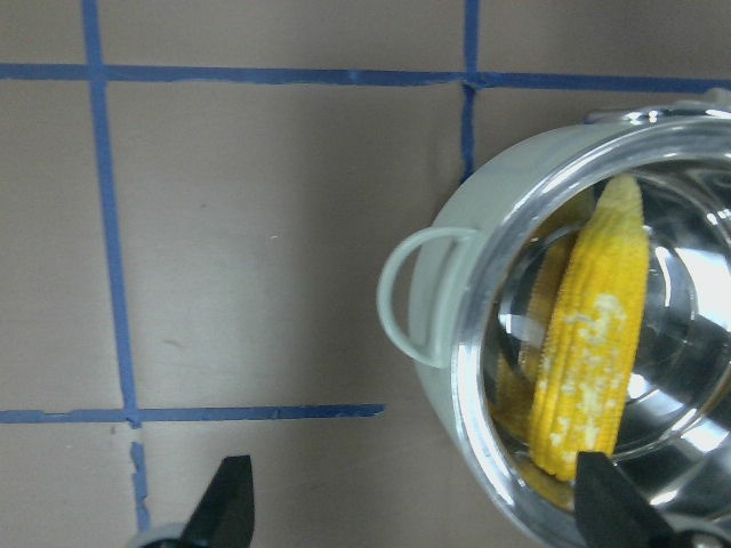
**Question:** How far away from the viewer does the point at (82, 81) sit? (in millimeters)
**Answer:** About 342 millimeters

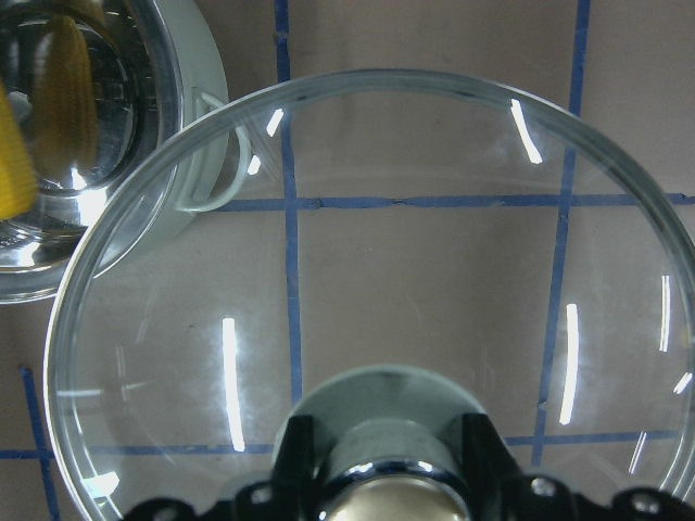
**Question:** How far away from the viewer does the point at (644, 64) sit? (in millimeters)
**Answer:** About 408 millimeters

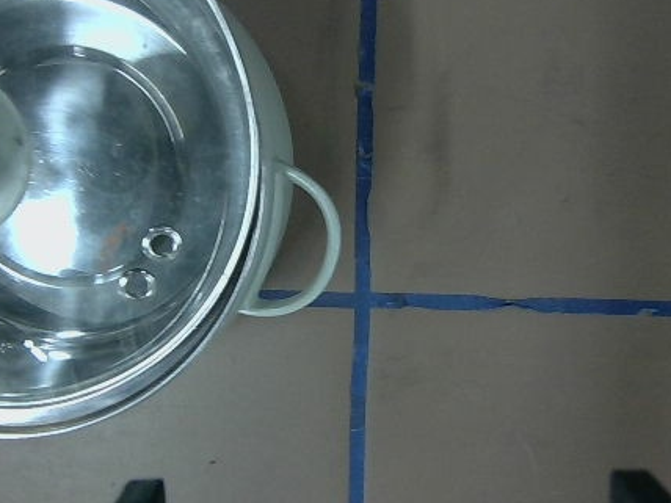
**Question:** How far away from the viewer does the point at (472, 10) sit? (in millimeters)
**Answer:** About 431 millimeters

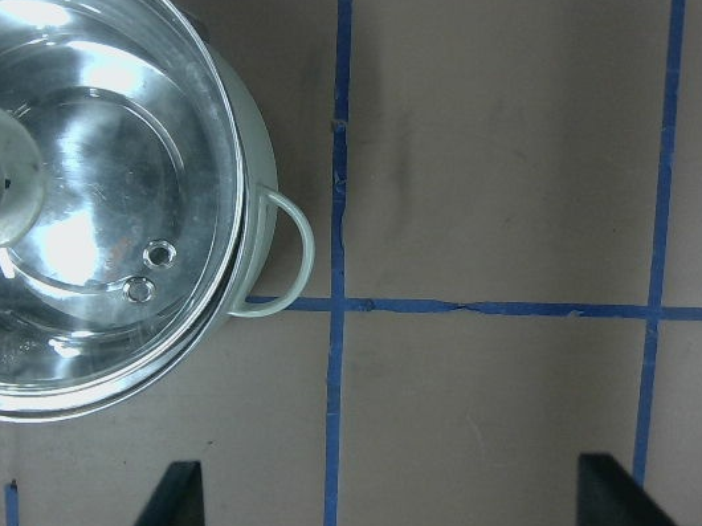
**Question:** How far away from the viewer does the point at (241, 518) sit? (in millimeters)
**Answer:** About 480 millimeters

